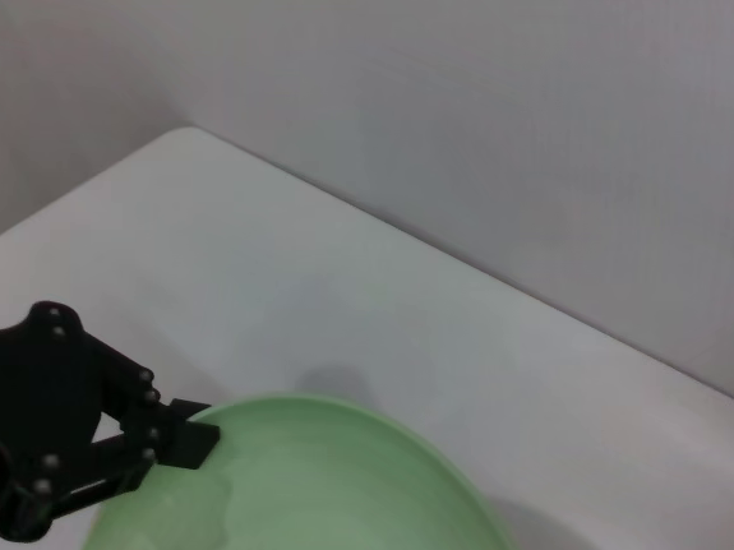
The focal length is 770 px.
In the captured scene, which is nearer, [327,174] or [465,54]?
[465,54]

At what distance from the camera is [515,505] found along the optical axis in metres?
0.395

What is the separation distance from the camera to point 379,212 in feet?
1.836

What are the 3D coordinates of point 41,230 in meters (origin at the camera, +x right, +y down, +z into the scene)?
(-0.257, -0.035, 0.615)

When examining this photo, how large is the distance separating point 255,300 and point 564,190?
0.718ft

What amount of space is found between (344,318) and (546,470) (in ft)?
0.533

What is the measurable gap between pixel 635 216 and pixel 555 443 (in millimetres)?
127

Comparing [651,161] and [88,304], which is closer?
[651,161]

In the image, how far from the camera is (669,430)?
0.413m

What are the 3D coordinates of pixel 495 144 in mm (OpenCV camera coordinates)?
(72, -73, 432)

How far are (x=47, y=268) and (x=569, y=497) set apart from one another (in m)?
0.404

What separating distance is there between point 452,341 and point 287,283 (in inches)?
4.98

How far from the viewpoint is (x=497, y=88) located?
0.407 meters

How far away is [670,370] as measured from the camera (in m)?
0.439

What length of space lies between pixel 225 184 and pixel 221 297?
5.33 inches

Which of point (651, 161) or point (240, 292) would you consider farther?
point (240, 292)

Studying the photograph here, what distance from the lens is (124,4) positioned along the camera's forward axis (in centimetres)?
61.7

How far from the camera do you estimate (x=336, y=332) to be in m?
0.494

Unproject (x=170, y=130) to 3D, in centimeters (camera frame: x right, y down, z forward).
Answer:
(-18.1, -13.3, 71.4)

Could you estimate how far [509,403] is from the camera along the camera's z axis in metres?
0.436

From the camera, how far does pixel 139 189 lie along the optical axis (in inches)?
25.12
